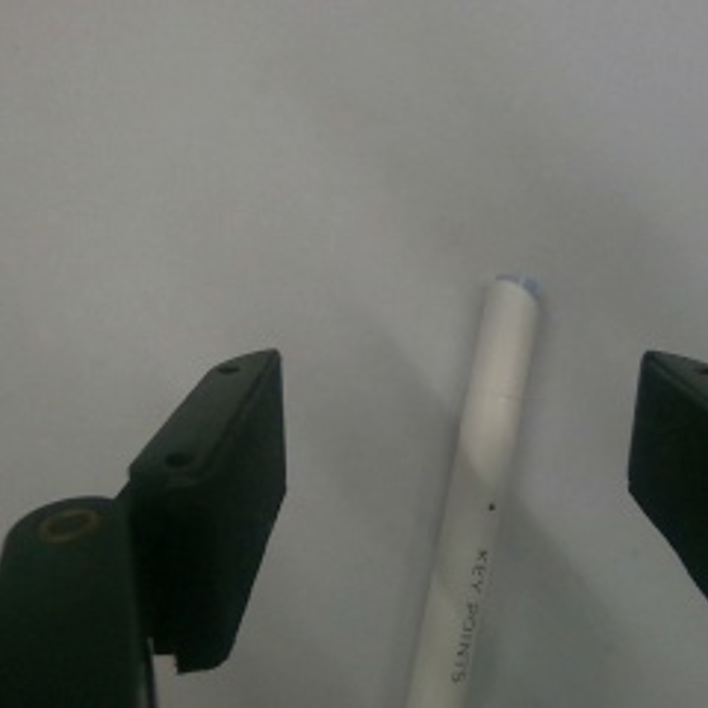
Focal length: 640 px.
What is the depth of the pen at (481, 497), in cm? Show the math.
Physical size ≈ 1.2 cm
Edge pixels: (446, 490), (501, 501)
Size in the image = √((501 - 446)² + (501 - 490)²) = 56 px
Distance from the camera = focal length · physical size / size in the image = 640 · 1.2 / 56 = 13.7 cm
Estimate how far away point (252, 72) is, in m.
0.166
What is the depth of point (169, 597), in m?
0.066
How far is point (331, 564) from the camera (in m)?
0.150
